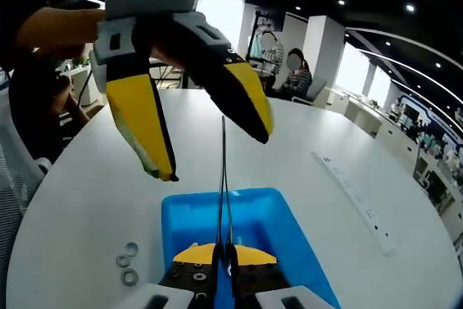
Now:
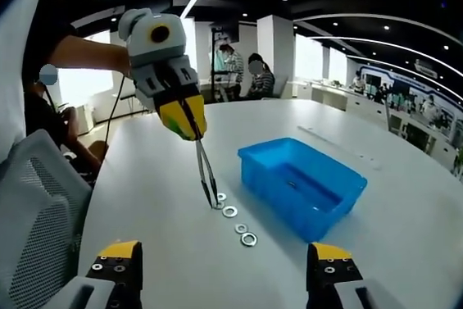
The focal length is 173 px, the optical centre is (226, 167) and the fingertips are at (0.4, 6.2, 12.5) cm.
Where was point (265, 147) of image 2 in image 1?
[223, 199]
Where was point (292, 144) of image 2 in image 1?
[273, 200]
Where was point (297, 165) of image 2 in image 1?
[270, 232]
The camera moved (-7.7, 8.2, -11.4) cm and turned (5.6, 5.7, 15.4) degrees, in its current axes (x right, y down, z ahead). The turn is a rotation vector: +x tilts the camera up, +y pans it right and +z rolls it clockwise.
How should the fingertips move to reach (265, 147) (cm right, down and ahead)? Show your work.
In image 1: (223, 199)
Lens distortion: small
Corrected for the turn = (223, 199) rotated by (-5.6, -5.7, -15.4) degrees = (217, 219)
Disparity in y = 219 − 147 = 72 px
Pixels from centre = 219 − 167 = 52 px
Depth = (focal length × move down − pixels from centre × move ahead) / disparity = (173 × 8.2 − 52 × (-11.4)) / 72 = (1418.6 − (-592.8)) / 72 = 2011.4 / 72 = 27.9 cm
Right of the camera ≈ 6.5 cm
Down from the camera ≈ -3.4 cm
From the fingertips = (right, down, depth) − fingertips = (6.5, -3.4, 27.9) − (0.4, 6.2, 12.5) = (6.1, -9.6, 15.4) cm
Would closing now pinch that exact spot? no
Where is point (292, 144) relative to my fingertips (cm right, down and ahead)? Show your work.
In image 1: (273, 200)
Lens distortion: small
Corrected for the turn = (273, 200) rotated by (-5.6, -5.7, -15.4) degrees = (265, 205)
Disparity in y = 205 − 144 = 61 px
Pixels from centre = 205 − 167 = 38 px
Depth = (focal length × move down − pixels from centre × move ahead) / disparity = (173 × 8.2 − 38 × (-11.4)) / 61 = (1418.6 − (-433.2)) / 61 = 1851.8 / 61 = 30.4 cm
Right of the camera ≈ 12.4 cm
Down from the camera ≈ -4.2 cm
From the fingertips = (right, down, depth) − fingertips = (12.4, -4.2, 30.4) − (0.4, 6.2, 12.5) = (12.0, -10.4, 17.9) cm
Would closing now pinch that exact spot? no
